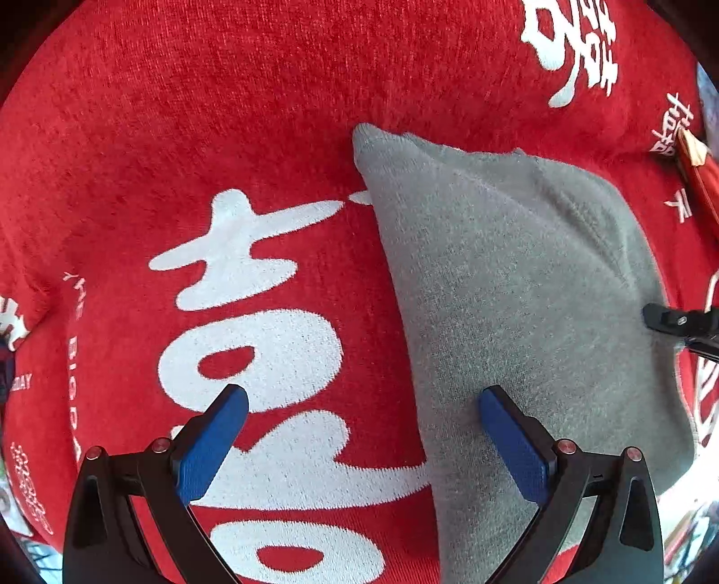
Prompt: Say whether the point at (481, 296) is located less than 72 millimeters from the camera that shot this. Yes or no?
Response: no

Prompt: What's the depth of the point at (333, 193) in this frame in mm?
Response: about 210 millimeters

Prompt: Order the point at (348, 440) and the point at (347, 254) by distance to the camera: which is closest?
Response: the point at (348, 440)

